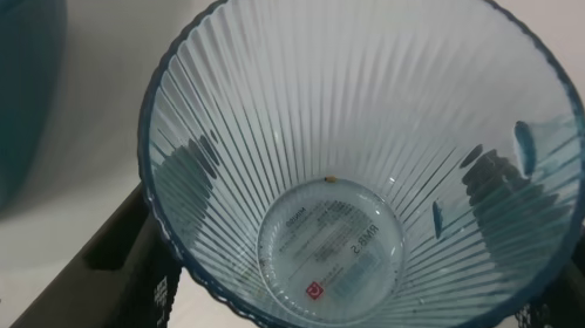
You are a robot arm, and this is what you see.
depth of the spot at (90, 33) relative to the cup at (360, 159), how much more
~7.8 cm
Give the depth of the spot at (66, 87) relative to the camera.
~21.4 cm
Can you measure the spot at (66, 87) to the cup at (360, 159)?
~16.9 cm
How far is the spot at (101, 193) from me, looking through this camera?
~18.6 cm
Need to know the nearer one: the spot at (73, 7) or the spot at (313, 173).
The spot at (313, 173)
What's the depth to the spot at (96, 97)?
~21.1 cm
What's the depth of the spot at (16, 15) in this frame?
~13.3 cm
